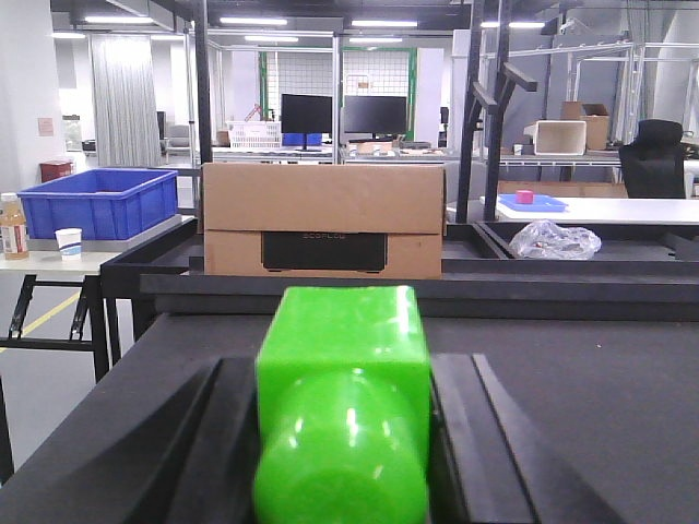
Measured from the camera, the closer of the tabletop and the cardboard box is the cardboard box.
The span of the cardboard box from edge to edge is 0.21 metres.
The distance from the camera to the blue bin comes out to 1.51 metres.
